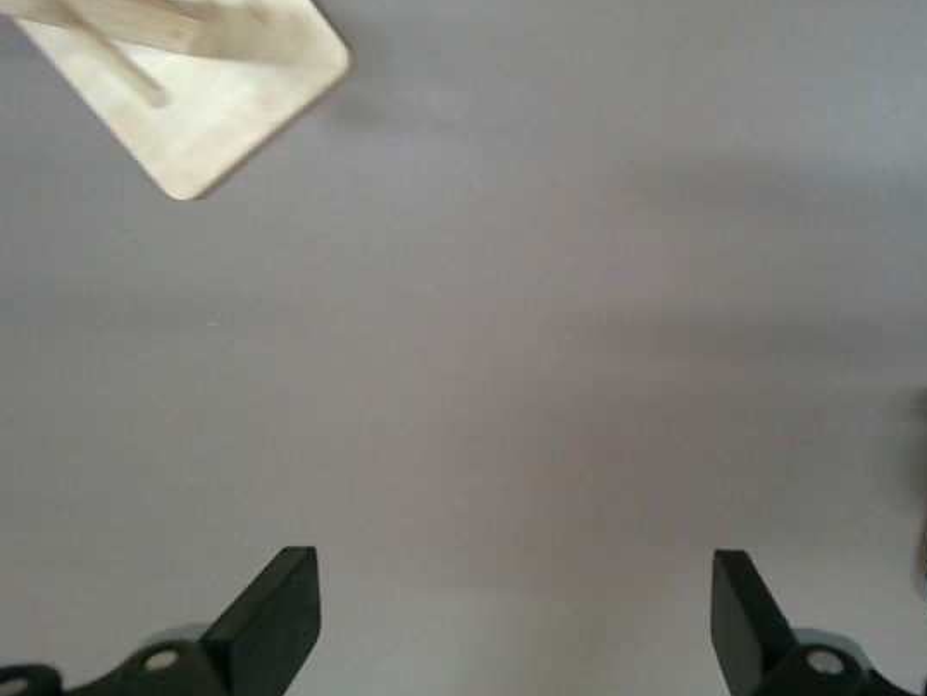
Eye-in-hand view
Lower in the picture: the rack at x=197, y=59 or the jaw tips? the jaw tips
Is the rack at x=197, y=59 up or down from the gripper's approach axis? up
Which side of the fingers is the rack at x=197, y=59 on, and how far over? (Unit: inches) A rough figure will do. 9 inches left
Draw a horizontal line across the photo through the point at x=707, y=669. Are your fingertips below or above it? above
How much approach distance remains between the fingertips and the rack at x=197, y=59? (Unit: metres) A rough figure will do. 0.28 metres
